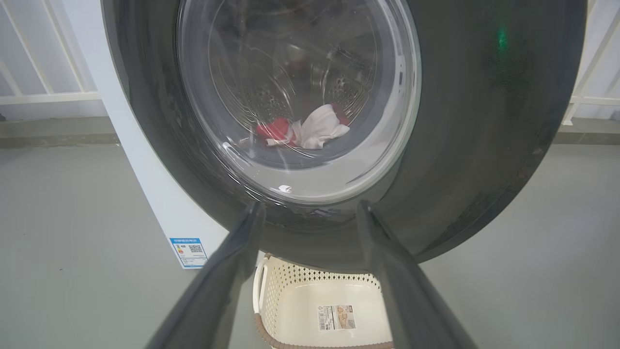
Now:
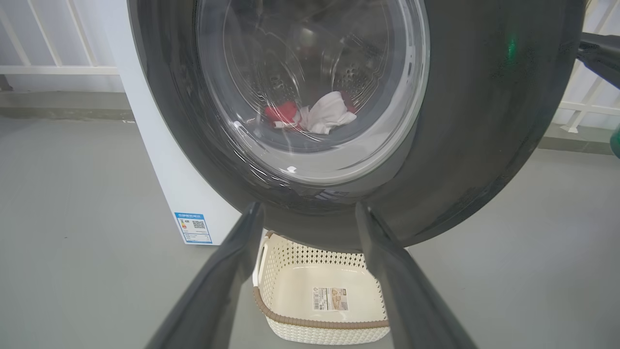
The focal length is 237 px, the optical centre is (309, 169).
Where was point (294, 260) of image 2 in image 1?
[296, 278]
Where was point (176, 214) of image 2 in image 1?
[171, 240]
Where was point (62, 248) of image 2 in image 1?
[58, 281]
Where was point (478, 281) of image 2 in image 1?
[488, 287]
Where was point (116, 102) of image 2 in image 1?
[108, 126]
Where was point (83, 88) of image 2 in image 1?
[75, 114]
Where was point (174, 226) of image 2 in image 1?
[170, 252]
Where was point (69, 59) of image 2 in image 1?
[61, 87]
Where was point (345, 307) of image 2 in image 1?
[352, 325]
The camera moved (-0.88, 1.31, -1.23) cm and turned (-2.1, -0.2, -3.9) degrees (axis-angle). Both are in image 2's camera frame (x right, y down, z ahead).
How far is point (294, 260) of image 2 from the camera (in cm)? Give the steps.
In image 1: (296, 278)
Lens distortion: small
With the camera's turn undone = (296, 278) rotated by (2.1, 0.2, 3.9) degrees = (290, 267)
Parallax in y = 267 - 260 = 7 px, too small to triangulate
Depth ≈ 59.3 cm
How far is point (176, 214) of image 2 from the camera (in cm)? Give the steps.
In image 1: (171, 240)
Lens distortion: small
With the camera's turn undone = (171, 240) rotated by (2.1, 0.2, 3.9) degrees = (169, 221)
Parallax in x = 169 - 176 = -7 px, too small to triangulate
Depth ≈ 55.1 cm
